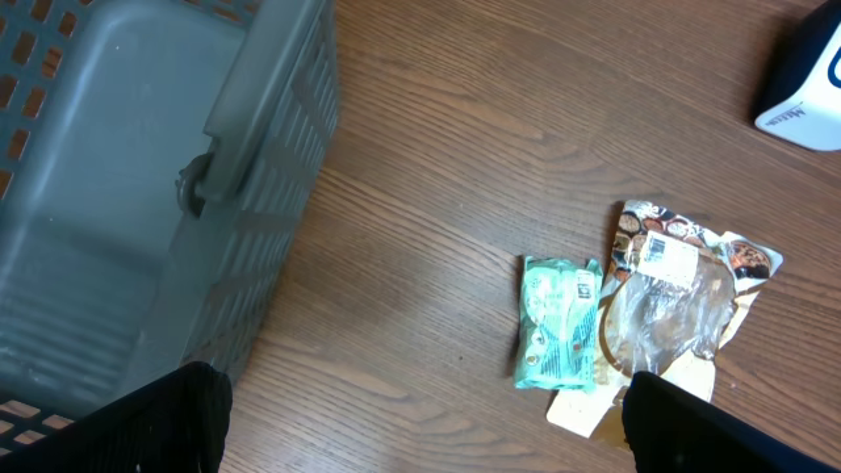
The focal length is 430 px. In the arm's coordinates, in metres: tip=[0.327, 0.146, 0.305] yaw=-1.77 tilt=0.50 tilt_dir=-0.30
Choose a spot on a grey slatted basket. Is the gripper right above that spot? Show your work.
Grey slatted basket: at (132, 197)
Where the gripper would land: (401, 285)
Gap right in the image ~ -0.247 m
Gap up in the image ~ 0.079 m
Image right, in the arm's axes = (cos(yaw), sin(yaw)) = (cos(-1.77), sin(-1.77)) = (-0.198, -0.980)
Image up, in the arm's axes = (-sin(yaw), cos(yaw)) = (0.980, -0.198)
Move = gap right * image right + gap up * image up = -0.247 * (-0.198, -0.980) + 0.079 * (0.980, -0.198) = (0.126, 0.226) m
Target = tip + move = (0.327, 0.146) + (0.126, 0.226) = (0.453, 0.372) m
Length of the move = sqrt(0.126**2 + 0.226**2) = 0.259 m
Lined up (within 0.02 m)? 0.259 >= 0.02, so no
